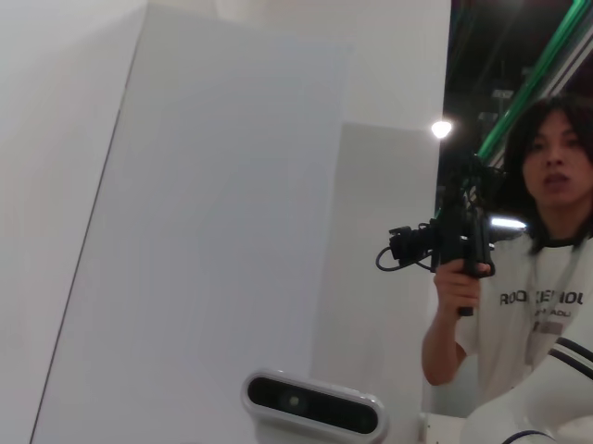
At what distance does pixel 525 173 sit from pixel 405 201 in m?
1.017

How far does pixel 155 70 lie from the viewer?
105.3cm

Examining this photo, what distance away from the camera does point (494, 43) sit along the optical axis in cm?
444.4

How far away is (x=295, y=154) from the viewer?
39.33 inches

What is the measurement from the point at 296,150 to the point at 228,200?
15.3cm

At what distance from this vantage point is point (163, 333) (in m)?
0.872

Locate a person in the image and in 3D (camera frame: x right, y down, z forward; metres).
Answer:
[547, 277], at (0.495, 0.102, 1.100)

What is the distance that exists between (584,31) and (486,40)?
4.888 ft

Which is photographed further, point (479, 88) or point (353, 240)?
point (479, 88)

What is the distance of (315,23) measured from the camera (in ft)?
8.262

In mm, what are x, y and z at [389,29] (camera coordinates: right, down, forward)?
(431, -858, 2479)

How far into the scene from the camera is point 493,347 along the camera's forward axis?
1.136m

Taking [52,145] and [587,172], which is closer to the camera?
[52,145]

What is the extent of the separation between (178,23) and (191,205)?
391 mm

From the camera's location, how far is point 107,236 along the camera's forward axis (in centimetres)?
92.4

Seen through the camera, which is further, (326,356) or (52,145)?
(326,356)

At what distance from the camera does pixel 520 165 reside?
116.6 centimetres

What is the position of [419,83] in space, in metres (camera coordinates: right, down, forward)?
(0.536, -0.593, 2.368)
